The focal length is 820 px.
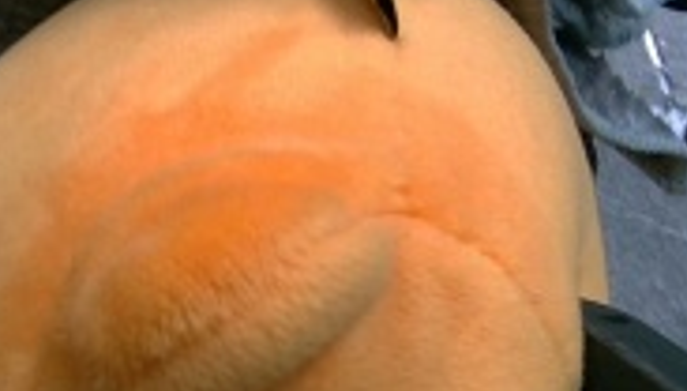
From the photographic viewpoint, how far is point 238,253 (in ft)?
0.213

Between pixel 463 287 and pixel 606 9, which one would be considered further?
pixel 606 9

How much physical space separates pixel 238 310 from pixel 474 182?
2.6cm

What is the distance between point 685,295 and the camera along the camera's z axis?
1200 mm

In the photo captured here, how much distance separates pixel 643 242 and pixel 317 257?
127.6 cm

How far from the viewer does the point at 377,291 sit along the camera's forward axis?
69mm

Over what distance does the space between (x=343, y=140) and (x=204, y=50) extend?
0.68 inches

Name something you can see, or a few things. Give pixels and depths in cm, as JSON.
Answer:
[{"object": "plush", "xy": [260, 362], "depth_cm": 6.4}]

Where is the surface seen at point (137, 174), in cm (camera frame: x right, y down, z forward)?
(-1.9, -0.2, 7.3)

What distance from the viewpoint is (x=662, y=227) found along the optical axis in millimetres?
1299

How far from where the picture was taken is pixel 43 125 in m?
0.079

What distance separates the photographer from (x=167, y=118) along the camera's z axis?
7.6 centimetres

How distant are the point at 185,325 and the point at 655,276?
4.062 feet

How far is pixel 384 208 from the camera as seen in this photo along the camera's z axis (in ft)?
0.235

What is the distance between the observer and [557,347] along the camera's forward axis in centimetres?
8.0

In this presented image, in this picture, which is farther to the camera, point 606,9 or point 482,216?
point 606,9

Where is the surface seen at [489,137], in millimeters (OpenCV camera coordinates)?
(13, -5, 81)

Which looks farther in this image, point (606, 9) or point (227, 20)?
point (606, 9)
